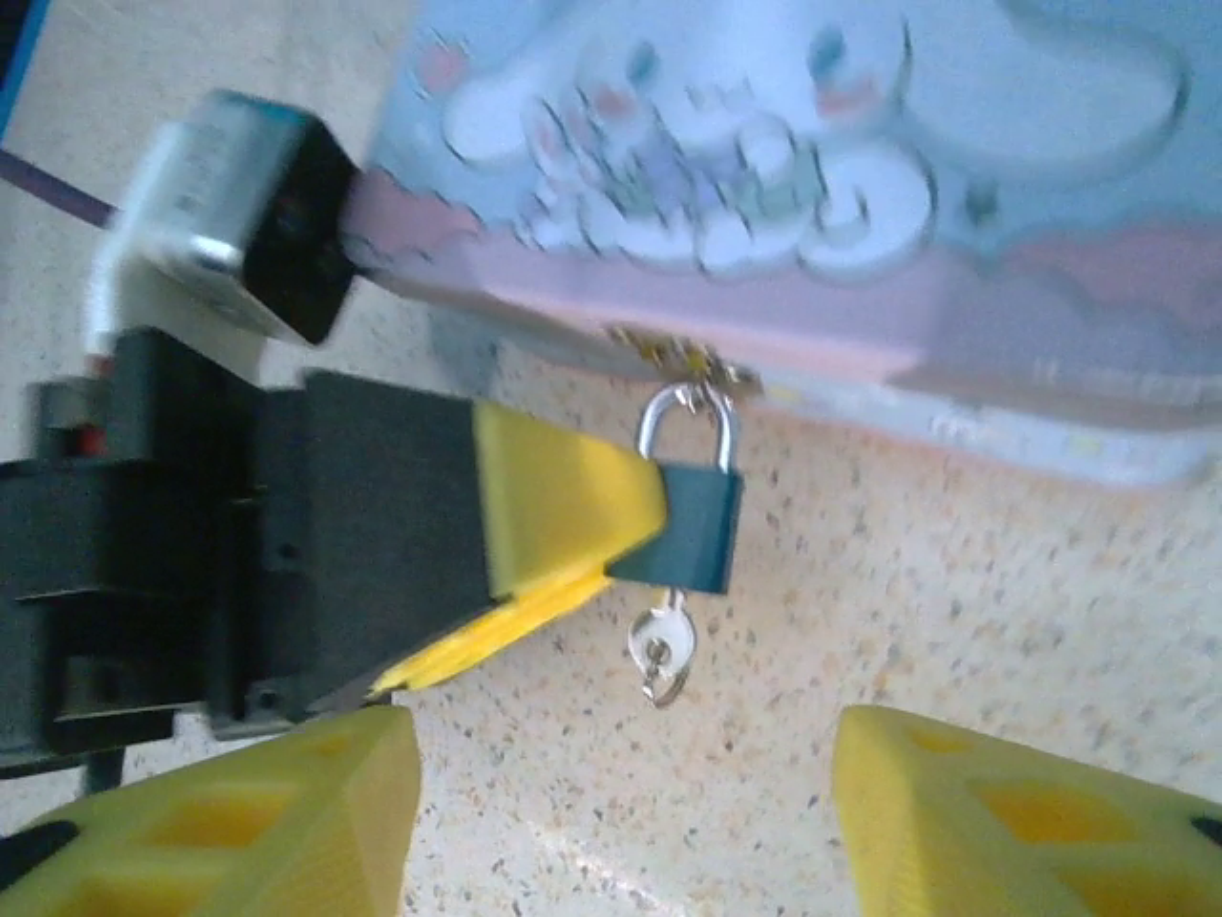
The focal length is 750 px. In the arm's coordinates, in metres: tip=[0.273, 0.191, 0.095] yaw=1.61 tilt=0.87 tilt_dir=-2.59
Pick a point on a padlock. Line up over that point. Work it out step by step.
Padlock: at (692, 526)
Going straight down, the gripper lands at: (823, 710)
Error right in the image ≈ -0.012 m
Error up in the image ≈ 0.036 m
Image right, in the arm's axes = (cos(yaw), sin(yaw)) = (cos(1.61), sin(1.61)) = (-0.039, 0.999)
Image up, in the arm's axes = (-sin(yaw), cos(yaw)) = (-0.999, -0.039)
Move = error right × image right + error up × image up = -0.012 × (-0.039, 0.999) + 0.036 × (-0.999, -0.039) = (-0.035, -0.013) m
Target = tip + move = (0.273, 0.191) + (-0.035, -0.013) = (0.238, 0.178) m
Length of the move = √((-0.035)² + (-0.013)²) = 0.037 m
Lined up before moving (within 0.02 m)? 0.037 ≥ 0.02, so no
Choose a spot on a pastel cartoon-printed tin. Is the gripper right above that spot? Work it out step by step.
Pastel cartoon-printed tin: at (821, 191)
Going straight down, the gripper lands at: (823, 710)
Error right in the image ≈ 0.027 m
Error up in the image ≈ 0.077 m
Image right, in the arm's axes = (cos(yaw), sin(yaw)) = (cos(1.61), sin(1.61)) = (-0.039, 0.999)
Image up, in the arm's axes = (-sin(yaw), cos(yaw)) = (-0.999, -0.039)
Move = error right × image right + error up × image up = 0.027 × (-0.039, 0.999) + 0.077 × (-0.999, -0.039) = (-0.078, 0.024) m
Target = tip + move = (0.273, 0.191) + (-0.078, 0.024) = (0.195, 0.215) m
Length of the move = √((-0.078)² + 0.024²) = 0.082 m
Lined up (within 0.02 m)? 0.082 ≥ 0.02, so no
